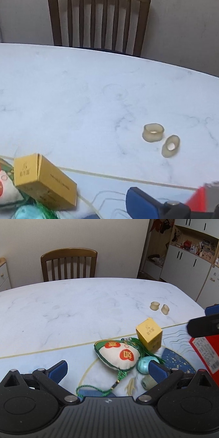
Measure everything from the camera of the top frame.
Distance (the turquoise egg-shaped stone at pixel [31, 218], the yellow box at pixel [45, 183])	0.053 metres.
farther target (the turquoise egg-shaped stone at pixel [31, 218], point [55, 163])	Point [55, 163].
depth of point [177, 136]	0.341 metres.
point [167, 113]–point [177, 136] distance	0.068 metres.
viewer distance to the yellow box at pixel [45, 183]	0.216 metres.
